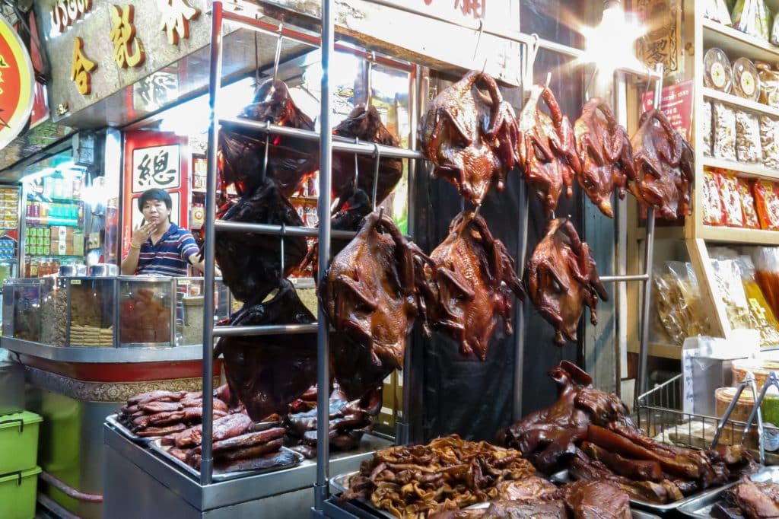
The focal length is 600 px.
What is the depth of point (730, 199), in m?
3.50
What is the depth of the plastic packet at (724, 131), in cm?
339.8
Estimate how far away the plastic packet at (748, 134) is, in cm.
351.6
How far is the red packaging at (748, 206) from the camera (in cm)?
363.3
